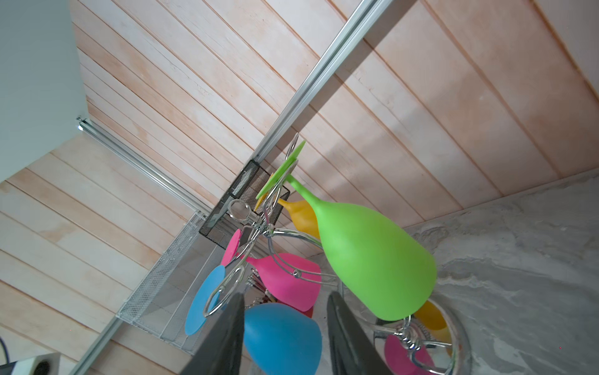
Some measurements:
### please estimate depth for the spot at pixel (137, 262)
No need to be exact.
Depth: 28 inches.

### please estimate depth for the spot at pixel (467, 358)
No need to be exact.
Depth: 11 inches.

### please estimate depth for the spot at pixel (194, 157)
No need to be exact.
Depth: 28 inches.

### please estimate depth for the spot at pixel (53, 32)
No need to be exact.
Depth: 20 inches.

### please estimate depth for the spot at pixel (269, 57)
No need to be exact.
Depth: 16 inches.

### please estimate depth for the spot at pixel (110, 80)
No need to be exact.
Depth: 24 inches.

